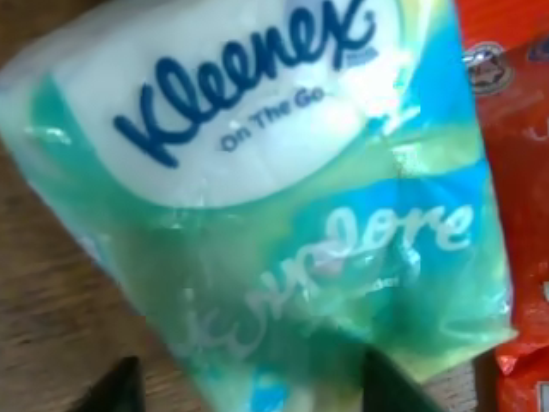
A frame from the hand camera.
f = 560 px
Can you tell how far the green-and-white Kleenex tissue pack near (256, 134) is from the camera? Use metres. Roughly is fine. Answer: roughly 0.07 metres
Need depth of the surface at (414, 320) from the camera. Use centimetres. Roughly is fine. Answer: roughly 8 centimetres
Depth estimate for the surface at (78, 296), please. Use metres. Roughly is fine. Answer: roughly 0.10 metres
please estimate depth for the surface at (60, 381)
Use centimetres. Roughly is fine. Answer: roughly 10 centimetres
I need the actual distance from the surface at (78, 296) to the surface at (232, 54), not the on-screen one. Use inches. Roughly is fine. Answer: roughly 2 inches
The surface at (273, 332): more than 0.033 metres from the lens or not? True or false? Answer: true
